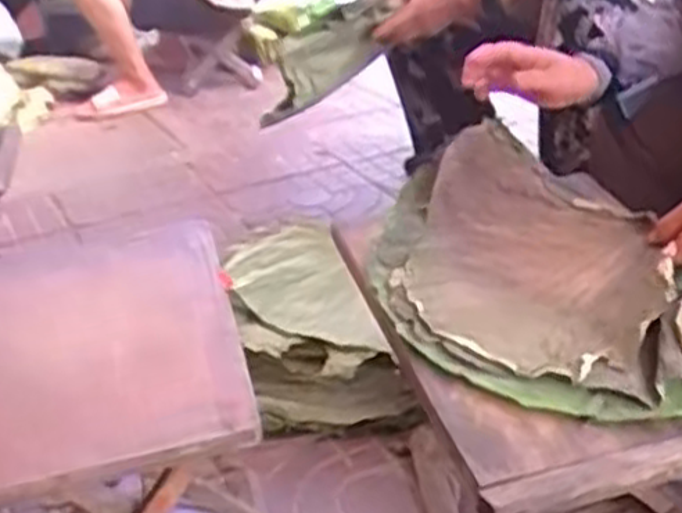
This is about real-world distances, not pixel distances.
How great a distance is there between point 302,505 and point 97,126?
57.56 inches

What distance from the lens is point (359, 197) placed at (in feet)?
6.692

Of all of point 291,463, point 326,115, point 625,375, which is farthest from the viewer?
point 326,115

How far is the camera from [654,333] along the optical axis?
817mm

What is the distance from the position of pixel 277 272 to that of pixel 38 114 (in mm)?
1193

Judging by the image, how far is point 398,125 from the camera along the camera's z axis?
7.185 feet

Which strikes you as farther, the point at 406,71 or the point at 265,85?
the point at 265,85

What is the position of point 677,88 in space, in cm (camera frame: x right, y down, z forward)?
(40.0, -20.0, 113.4)

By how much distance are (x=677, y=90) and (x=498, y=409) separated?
54.8cm

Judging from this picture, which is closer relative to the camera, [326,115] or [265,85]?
[326,115]

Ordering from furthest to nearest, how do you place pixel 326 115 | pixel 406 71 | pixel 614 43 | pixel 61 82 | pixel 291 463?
pixel 61 82
pixel 326 115
pixel 406 71
pixel 291 463
pixel 614 43

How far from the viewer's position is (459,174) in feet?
3.499

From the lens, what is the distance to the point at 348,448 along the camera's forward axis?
127.1 centimetres

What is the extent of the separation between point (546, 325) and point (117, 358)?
0.419m

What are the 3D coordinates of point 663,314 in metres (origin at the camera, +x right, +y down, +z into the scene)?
(0.278, 0.049, 0.814)

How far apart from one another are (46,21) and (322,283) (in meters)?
1.152

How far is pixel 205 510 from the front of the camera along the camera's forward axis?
1.106 meters

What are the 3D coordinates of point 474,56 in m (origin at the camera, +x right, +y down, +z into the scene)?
(0.140, -0.209, 1.006)

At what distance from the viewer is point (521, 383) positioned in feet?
2.668

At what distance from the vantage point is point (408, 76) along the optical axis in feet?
6.131

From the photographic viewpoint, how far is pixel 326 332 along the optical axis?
1.354 metres

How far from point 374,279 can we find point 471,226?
0.148 meters

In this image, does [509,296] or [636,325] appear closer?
[636,325]
